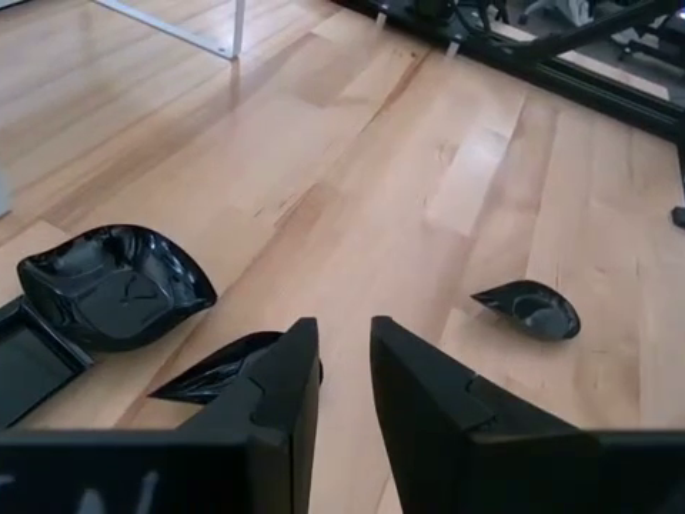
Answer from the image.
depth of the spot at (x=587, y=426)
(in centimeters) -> Approximately 30.8 centimeters.
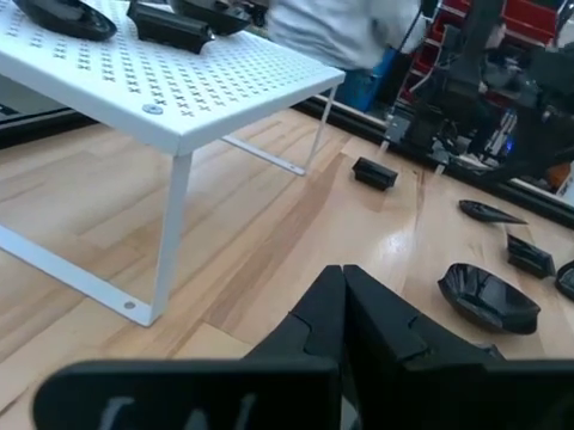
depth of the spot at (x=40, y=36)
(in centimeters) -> Approximately 23.8 centimeters.
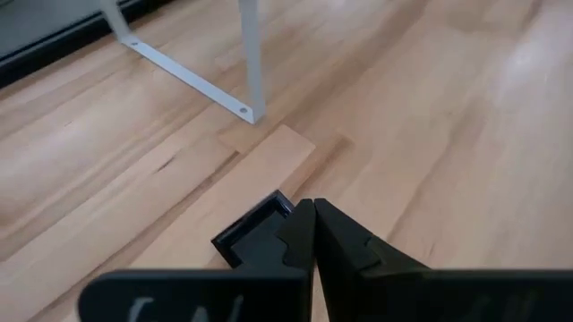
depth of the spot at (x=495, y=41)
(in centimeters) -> Approximately 36.9 centimeters.
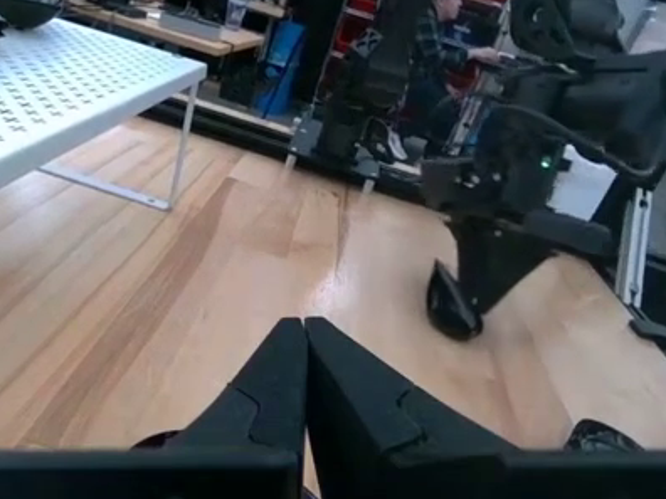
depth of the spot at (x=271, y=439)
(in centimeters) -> Approximately 6.0 centimeters.
